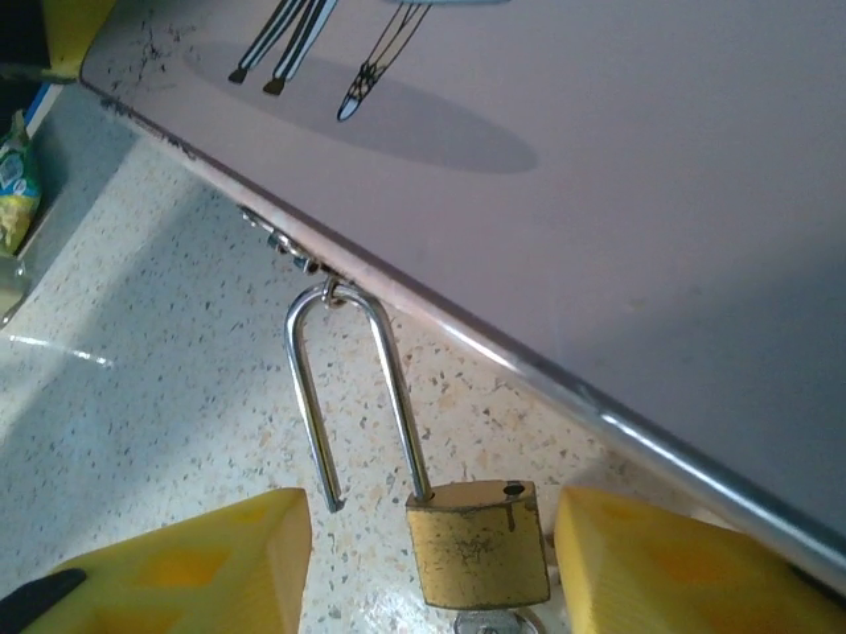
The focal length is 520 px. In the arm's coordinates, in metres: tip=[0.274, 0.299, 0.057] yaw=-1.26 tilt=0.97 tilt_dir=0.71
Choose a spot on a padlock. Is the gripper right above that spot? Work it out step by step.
Padlock: at (476, 539)
Going straight down, the gripper lands at: (446, 515)
Error right in the picture ≈ 0.005 m
Error up in the picture ≈ -0.005 m
Picture right, in the arm's axes = (cos(yaw), sin(yaw)) = (cos(-1.26), sin(-1.26)) = (0.306, -0.952)
Picture up, in the arm's axes = (-sin(yaw), cos(yaw)) = (0.952, 0.306)
Move = error right · picture right + error up · picture up = 0.005 · (0.306, -0.952) + (-0.005) · (0.952, 0.306) = (-0.003, -0.006) m
Target = tip + move = (0.274, 0.299) + (-0.003, -0.006) = (0.271, 0.293) m
Distance to move = √((-0.003)² + (-0.006)²) = 0.007 m
Lined up (within 0.02 m)? 0.007 < 0.02, so yes
